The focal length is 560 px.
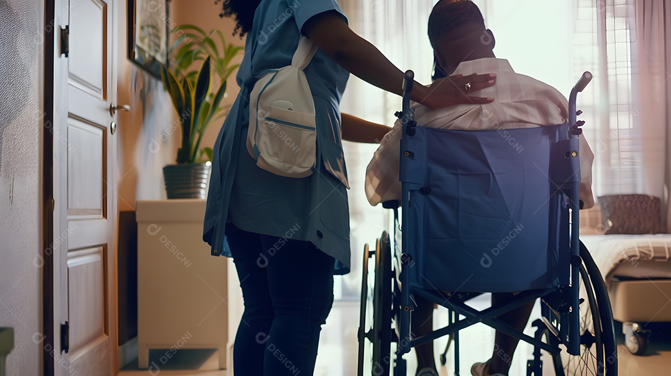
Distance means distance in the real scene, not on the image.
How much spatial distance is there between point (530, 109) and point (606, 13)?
10.2ft

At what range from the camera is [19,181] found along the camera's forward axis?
1438 mm

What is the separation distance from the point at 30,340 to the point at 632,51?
12.7ft

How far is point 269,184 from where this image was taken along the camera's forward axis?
1006 mm

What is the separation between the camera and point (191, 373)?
2123mm

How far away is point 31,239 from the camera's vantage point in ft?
4.95

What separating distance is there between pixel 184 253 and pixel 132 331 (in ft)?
1.51

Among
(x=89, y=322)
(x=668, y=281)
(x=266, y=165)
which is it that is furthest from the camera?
(x=668, y=281)

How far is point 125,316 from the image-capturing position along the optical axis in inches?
90.9

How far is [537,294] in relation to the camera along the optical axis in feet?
4.10

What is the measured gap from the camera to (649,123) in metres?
3.77

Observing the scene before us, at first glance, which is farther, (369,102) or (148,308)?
(369,102)

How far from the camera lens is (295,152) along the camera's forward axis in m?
0.96

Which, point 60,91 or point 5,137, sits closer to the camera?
point 5,137

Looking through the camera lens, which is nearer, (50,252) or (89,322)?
(50,252)

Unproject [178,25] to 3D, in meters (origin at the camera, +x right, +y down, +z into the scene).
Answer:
(-1.02, -1.05, 3.63)

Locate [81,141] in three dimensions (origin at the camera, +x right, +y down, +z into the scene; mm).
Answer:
(-856, -157, 1897)

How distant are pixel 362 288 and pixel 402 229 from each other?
333 mm

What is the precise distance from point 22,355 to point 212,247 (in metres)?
0.79

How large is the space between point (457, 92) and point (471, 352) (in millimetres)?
1559

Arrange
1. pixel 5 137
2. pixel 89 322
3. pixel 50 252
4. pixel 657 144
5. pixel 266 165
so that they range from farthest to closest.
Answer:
pixel 657 144, pixel 89 322, pixel 50 252, pixel 5 137, pixel 266 165

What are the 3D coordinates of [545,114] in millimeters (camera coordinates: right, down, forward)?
(484, -170, 1298)

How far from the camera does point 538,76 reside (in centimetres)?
382
